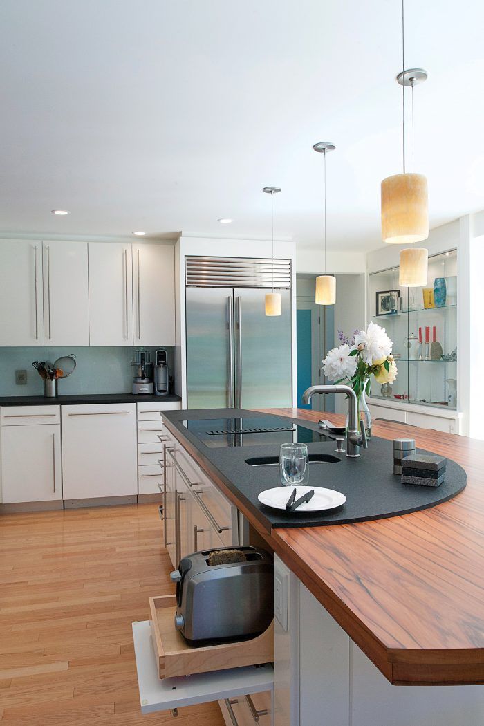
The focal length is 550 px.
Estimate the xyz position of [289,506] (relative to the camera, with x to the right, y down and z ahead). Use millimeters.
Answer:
(117, 355, 1361)

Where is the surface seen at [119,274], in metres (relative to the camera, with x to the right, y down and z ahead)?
(-1.15, -0.83, 5.15)

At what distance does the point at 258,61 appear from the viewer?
212 centimetres

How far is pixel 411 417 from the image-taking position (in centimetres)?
527

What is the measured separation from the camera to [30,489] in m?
4.80

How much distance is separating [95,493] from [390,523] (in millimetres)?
4026

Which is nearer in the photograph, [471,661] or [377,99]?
[471,661]

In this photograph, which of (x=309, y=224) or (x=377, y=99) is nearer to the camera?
(x=377, y=99)

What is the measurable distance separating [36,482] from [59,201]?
2407mm

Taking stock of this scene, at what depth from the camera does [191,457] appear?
8.27 ft

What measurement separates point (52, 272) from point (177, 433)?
275 cm

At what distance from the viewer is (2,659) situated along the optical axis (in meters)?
2.43

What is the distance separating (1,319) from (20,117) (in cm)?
262

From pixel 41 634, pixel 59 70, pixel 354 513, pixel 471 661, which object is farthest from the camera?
pixel 41 634

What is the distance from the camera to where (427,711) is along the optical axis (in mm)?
1208

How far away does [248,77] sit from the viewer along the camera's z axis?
2.23m

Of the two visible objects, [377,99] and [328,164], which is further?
[328,164]

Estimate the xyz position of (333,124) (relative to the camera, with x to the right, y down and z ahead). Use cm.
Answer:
(45, -117, 271)

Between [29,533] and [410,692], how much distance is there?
365 cm

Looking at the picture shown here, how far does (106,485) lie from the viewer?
494cm

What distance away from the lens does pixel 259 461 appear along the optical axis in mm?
2148

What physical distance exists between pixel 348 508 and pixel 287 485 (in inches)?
9.0

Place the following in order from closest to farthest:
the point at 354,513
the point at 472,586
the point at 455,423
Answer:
1. the point at 472,586
2. the point at 354,513
3. the point at 455,423
